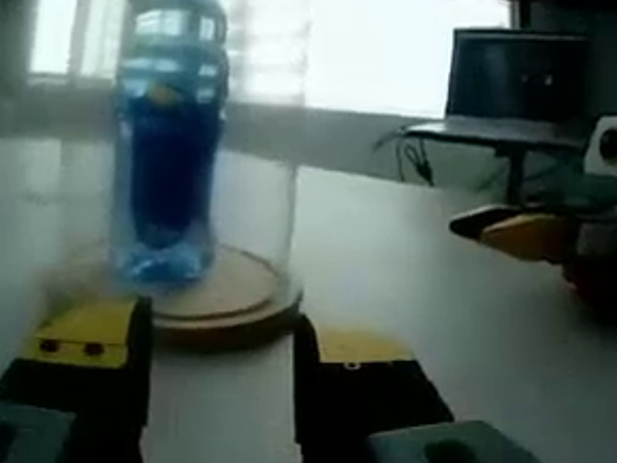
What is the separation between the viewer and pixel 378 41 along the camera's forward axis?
148.4 cm

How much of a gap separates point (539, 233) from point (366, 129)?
4.383 ft

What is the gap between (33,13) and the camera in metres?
3.445

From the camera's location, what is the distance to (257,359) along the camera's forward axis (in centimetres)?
23.7

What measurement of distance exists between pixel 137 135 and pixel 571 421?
28.1 cm

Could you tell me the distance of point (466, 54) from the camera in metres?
1.011

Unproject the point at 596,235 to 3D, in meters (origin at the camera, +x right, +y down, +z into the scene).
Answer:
(0.176, 0.015, 0.238)

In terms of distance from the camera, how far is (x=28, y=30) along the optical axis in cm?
350.6

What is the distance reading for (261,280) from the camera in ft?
0.988

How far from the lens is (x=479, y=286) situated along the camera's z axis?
0.375m

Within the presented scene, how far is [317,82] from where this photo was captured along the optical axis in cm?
167.3

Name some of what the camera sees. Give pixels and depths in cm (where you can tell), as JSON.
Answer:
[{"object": "clear glass cover", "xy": [195, 67]}, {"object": "Mizone bottle", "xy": [169, 120], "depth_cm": 24.0}]

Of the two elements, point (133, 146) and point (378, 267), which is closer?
point (133, 146)

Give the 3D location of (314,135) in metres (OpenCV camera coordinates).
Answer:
(0.025, -0.358, 1.667)

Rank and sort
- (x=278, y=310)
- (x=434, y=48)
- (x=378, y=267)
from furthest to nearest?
(x=434, y=48) → (x=378, y=267) → (x=278, y=310)

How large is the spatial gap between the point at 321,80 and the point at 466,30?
759 mm

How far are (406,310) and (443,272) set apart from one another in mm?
110

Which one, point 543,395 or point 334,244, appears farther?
point 334,244
